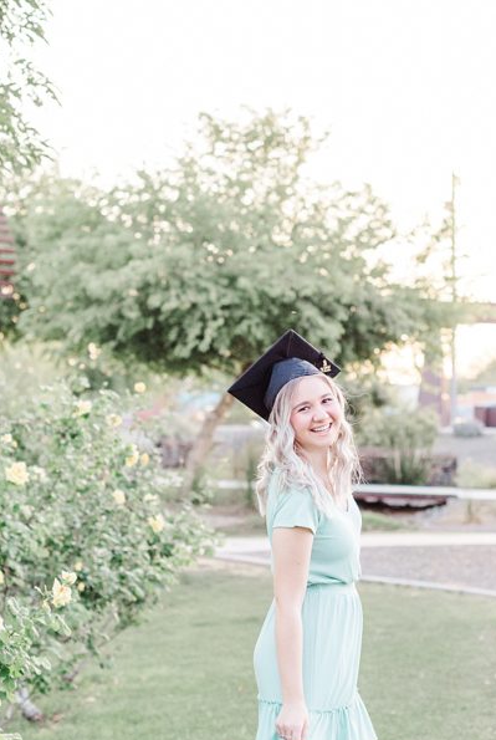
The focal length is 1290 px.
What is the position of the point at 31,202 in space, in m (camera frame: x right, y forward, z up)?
(-3.45, 20.82, 2.66)

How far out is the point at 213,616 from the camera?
1063 cm

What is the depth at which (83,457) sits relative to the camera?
6360 mm

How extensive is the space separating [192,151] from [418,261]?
3249 mm

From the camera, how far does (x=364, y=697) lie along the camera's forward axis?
7398 mm

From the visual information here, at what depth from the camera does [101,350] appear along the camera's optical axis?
16.6 meters

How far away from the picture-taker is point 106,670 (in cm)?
834

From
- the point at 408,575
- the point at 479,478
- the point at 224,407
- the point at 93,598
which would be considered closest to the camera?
the point at 93,598

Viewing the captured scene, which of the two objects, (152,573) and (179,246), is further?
(179,246)

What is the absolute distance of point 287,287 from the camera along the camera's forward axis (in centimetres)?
1497

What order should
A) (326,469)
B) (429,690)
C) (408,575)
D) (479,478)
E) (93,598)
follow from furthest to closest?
(479,478)
(408,575)
(429,690)
(93,598)
(326,469)

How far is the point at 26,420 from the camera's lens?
6.65 metres

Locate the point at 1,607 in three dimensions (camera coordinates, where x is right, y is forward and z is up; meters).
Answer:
(-1.12, 5.84, -1.08)

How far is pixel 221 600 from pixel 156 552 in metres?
5.06

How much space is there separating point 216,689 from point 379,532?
451 inches

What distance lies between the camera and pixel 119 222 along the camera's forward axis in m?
16.2

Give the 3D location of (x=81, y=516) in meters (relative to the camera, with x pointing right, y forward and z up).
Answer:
(-0.80, 6.15, -0.70)

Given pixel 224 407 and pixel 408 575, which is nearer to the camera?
pixel 408 575

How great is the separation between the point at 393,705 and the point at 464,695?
53cm

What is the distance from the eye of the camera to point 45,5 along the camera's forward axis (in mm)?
6733

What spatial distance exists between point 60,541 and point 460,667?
3.48 m

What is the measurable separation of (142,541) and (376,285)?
10.2 m

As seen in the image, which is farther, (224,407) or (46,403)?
(224,407)
